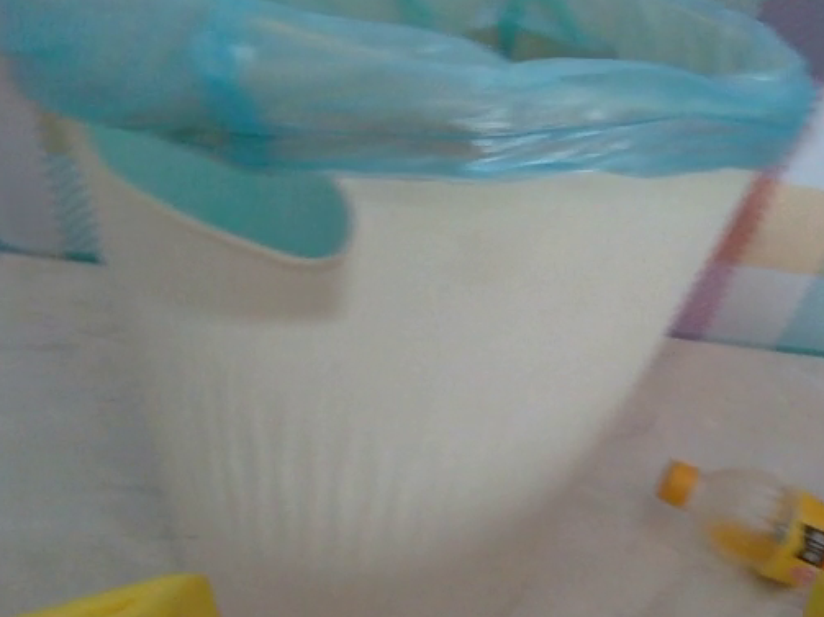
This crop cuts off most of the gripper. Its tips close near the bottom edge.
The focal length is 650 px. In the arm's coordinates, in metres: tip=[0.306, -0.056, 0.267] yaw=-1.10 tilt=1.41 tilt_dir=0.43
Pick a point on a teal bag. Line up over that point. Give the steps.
Teal bag: pixel (484, 84)
Going straight down, the gripper lands: below the image
Offset right in the image ≈ -0.017 m
Offset up in the image ≈ 0.078 m
Image right, in the arm's axes = (cos(yaw), sin(yaw)) = (cos(-1.10), sin(-1.10)) = (0.454, -0.891)
Image up, in the arm's axes = (-sin(yaw), cos(yaw)) = (0.891, 0.454)
Move = offset right · image right + offset up · image up = -0.017 · (0.454, -0.891) + 0.078 · (0.891, 0.454) = (0.062, 0.051) m
Target = tip + move = (0.306, -0.056) + (0.062, 0.051) = (0.368, -0.005) m
Distance to move = √(0.062² + 0.051²) = 0.080 m
Lined up already (within 0.02 m)? 0.080 ≥ 0.02, so no
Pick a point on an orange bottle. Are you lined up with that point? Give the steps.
Orange bottle: pixel (818, 542)
Going straight down, the gripper lands: below the image
Offset right in the image ≈ 0.244 m
Offset up in the image ≈ 0.200 m
Image right, in the arm's axes = (cos(yaw), sin(yaw)) = (cos(-1.10), sin(-1.10)) = (0.454, -0.891)
Image up, in the arm's axes = (-sin(yaw), cos(yaw)) = (0.891, 0.454)
Move = offset right · image right + offset up · image up = 0.244 · (0.454, -0.891) + 0.200 · (0.891, 0.454) = (0.289, -0.127) m
Target = tip + move = (0.306, -0.056) + (0.289, -0.127) = (0.595, -0.183) m
Distance to move = √(0.289² + (-0.127)²) = 0.316 m
Lined up (within 0.02 m)? 0.316 ≥ 0.02, so no
